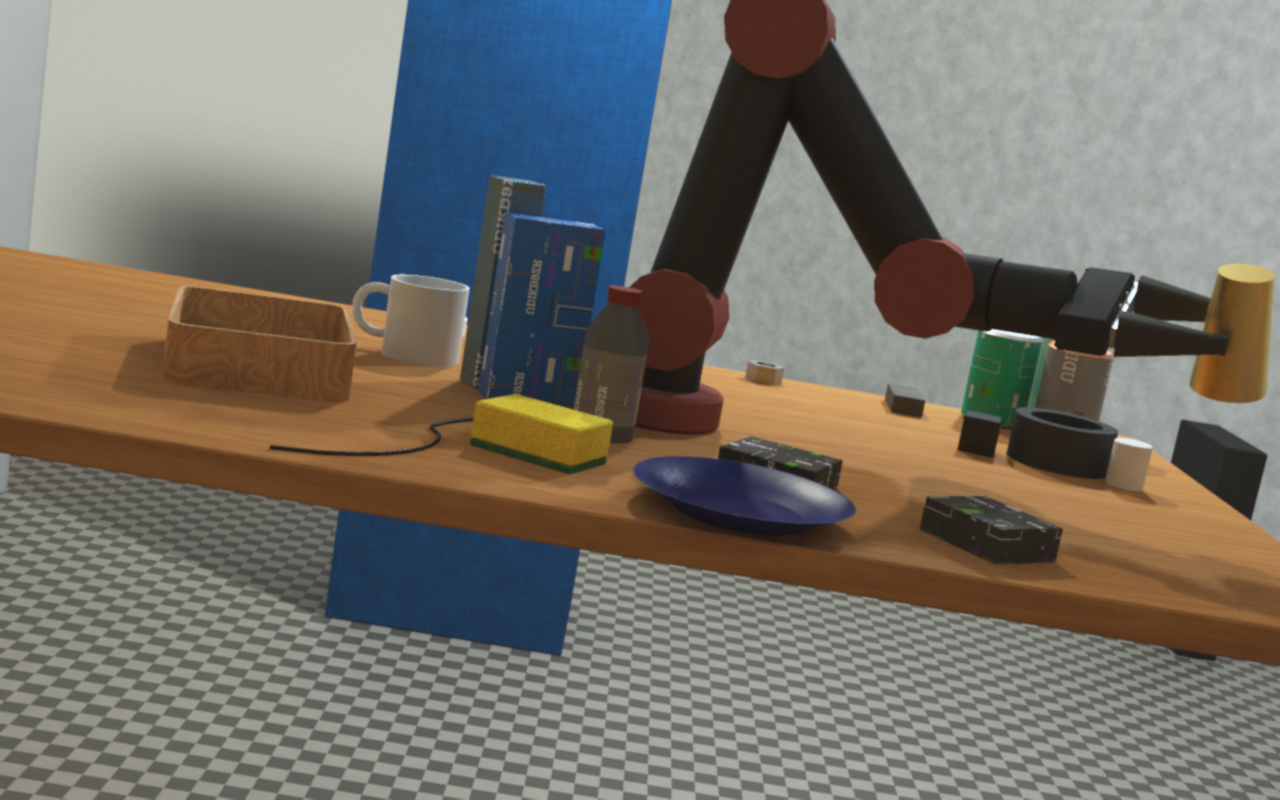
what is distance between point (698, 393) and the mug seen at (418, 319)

0.30 metres

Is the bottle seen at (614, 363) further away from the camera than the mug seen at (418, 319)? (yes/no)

no

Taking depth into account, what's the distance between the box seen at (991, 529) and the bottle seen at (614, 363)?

0.37 metres

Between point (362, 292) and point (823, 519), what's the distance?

0.63 metres

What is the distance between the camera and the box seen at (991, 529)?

1.20 metres

